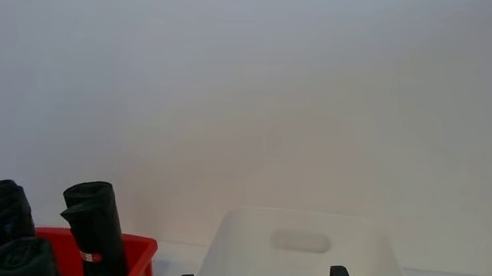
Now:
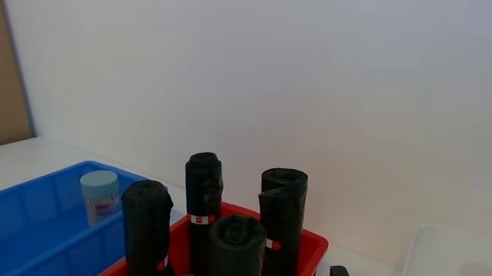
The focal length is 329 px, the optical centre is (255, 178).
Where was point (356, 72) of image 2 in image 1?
[156, 81]
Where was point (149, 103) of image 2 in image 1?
out of view
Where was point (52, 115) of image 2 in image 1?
out of view
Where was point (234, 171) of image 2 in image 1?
hidden
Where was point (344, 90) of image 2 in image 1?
[149, 98]
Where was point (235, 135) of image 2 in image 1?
[54, 155]
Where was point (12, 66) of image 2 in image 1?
out of view
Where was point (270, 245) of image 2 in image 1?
[90, 259]
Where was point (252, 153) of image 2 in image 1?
[77, 170]
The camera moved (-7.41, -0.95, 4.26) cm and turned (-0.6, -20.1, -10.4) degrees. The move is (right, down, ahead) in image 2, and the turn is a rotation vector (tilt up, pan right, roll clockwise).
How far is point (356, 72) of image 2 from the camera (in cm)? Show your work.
Same point in image 1: (156, 81)
Lens distortion: small
Corrected for the turn = (156, 81) rotated by (0.6, 20.1, 10.4) degrees = (292, 75)
Shift in x = 292 - 356 = -64 px
Pixels from centre = 292 - 255 = 37 px
Depth = (focal length * move right - pixels from centre * move ahead) / shift = (329 * (-7.41) - 37 * 4.26) / (-64) = (-2437.89 - 157.62) / (-64) = -2595.51 / (-64) = 40.6 cm
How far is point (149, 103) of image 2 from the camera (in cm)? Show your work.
Same point in image 1: out of view, so can't triangulate
Depth ≈ 58.9 cm
